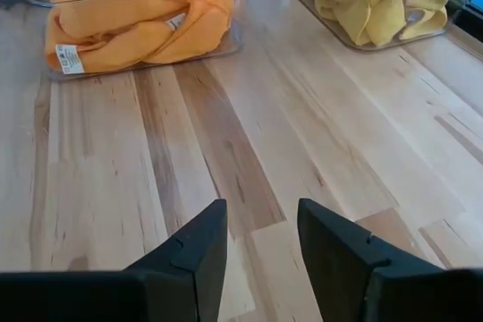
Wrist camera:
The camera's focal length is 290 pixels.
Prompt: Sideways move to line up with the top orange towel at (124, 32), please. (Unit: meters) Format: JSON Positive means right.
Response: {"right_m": -0.130}

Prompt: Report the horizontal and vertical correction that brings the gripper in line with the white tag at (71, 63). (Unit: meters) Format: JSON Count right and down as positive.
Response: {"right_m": -0.191, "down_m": -0.046}

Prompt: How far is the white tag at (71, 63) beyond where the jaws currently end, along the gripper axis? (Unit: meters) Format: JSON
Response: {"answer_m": 0.227}

